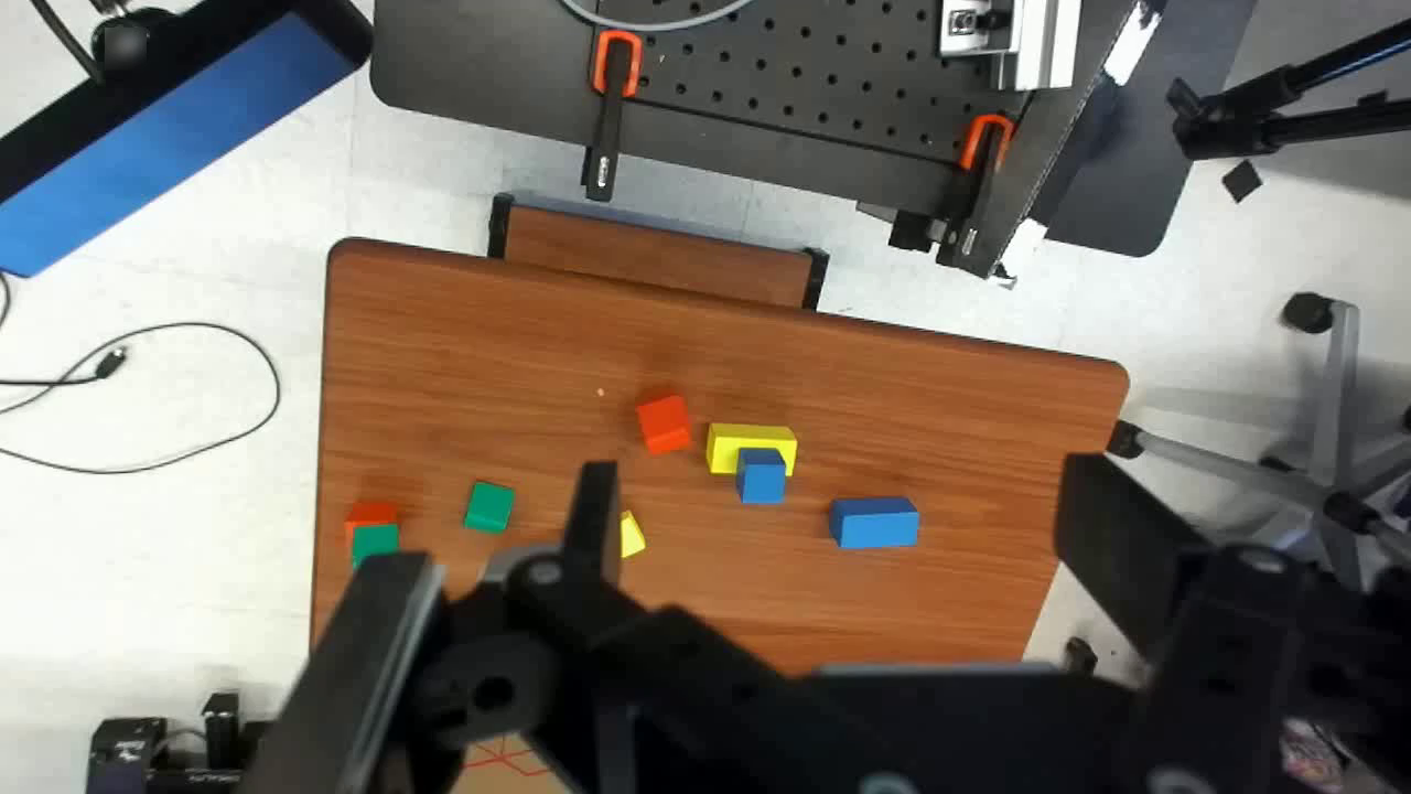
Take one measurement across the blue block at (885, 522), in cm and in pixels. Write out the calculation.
Actual size ≈ 6.7 cm
Edges: (830, 525), (918, 521)
Size in pixels = √((918 - 830)² + (525 - 521)²) = 88 px
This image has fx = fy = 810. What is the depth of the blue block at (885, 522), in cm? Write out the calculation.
Depth = focal length × actual size / size in pixels = 810 × 6.7 / 88 = 61.7 cm
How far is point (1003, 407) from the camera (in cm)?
62.2
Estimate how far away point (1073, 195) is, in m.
0.61
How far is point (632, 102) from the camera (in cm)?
53.4
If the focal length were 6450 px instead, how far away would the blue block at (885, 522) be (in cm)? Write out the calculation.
Depth = focal length × actual size / size in pixels = 6450 × 6.7 / 88 = 491.1 cm
